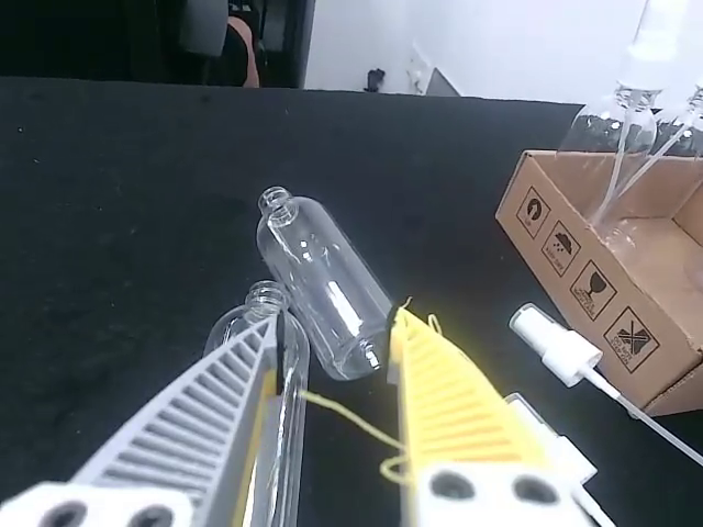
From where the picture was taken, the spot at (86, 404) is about 20 cm away.
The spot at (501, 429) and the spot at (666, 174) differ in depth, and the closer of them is the spot at (501, 429).
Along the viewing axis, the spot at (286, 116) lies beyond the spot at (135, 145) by 6 cm.
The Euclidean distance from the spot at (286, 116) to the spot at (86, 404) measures 25 cm.
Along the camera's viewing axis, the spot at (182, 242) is 27 cm out.
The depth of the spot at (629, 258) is 32 cm.
